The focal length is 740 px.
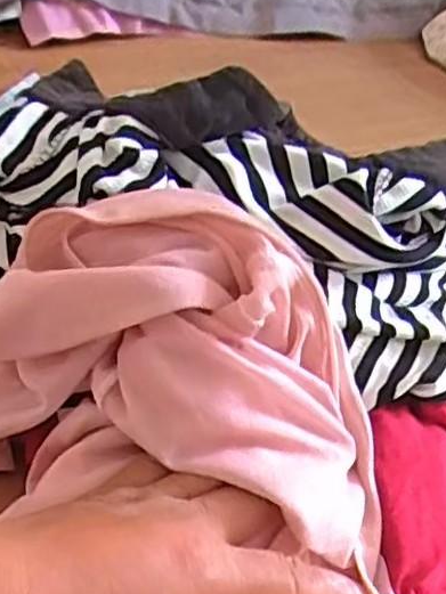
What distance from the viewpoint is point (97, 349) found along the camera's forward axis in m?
0.295

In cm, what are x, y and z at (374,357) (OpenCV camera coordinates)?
(7.0, 2.9, 34.2)

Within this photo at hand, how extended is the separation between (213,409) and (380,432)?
0.271 ft

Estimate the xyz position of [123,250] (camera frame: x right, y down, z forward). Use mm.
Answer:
(-41, -18, 306)

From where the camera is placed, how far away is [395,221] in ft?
1.196

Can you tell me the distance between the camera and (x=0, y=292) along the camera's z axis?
0.304 metres

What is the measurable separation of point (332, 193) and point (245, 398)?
11.4 centimetres

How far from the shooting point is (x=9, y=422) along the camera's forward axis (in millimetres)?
324

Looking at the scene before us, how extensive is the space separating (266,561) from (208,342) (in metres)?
0.086

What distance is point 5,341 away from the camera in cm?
31.2

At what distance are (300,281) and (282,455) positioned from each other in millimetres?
70

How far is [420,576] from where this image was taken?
295 millimetres

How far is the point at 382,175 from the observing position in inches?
13.84

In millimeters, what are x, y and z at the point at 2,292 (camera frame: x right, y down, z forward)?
(-90, -1, 303)

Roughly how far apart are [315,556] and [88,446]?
0.348 ft

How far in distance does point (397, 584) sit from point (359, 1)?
77.3 centimetres

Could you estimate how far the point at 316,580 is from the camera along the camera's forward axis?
0.270 meters

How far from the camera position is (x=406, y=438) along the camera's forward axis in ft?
1.059
